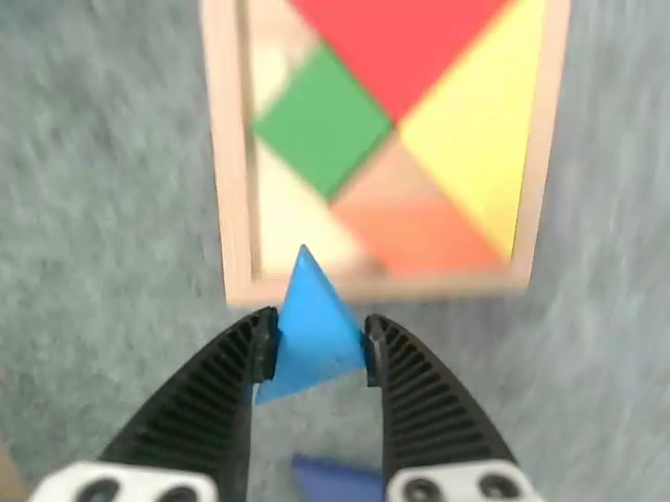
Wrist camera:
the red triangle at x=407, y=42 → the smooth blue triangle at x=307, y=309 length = 10 cm
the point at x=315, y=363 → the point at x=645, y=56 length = 18 cm
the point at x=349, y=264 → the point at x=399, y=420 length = 10 cm
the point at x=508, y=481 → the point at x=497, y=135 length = 13 cm
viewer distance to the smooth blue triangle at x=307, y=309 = 12 cm
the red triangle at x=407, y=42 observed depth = 16 cm
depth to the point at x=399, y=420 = 9 cm
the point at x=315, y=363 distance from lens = 12 cm
